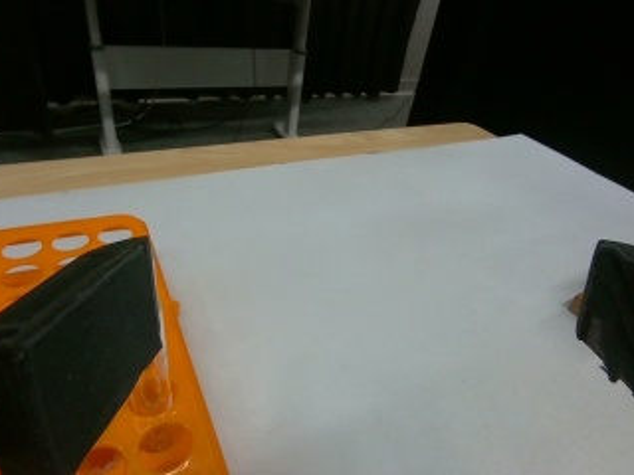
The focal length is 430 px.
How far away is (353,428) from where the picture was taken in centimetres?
22.2

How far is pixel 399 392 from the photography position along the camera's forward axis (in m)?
0.243

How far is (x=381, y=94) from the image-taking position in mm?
2659

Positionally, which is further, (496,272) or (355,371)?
(496,272)

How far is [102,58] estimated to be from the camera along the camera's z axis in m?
1.438

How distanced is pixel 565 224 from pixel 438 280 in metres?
0.197

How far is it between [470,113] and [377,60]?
4.095 ft

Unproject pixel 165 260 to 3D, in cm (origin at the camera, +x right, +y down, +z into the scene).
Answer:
(-10.7, 1.6, 30.4)

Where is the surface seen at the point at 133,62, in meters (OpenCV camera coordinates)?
(-0.651, -0.623, 1.529)

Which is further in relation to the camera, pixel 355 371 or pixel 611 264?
pixel 355 371

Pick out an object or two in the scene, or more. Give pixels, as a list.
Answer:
- clear uncapped tube (153,373)

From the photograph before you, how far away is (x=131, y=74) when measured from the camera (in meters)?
1.552

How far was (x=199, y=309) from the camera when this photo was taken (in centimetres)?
27.2

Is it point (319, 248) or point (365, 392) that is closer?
point (365, 392)

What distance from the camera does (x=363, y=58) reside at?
2408 millimetres

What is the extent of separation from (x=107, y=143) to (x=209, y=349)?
1564mm

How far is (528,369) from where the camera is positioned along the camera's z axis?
10.67 inches

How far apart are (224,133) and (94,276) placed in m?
1.927
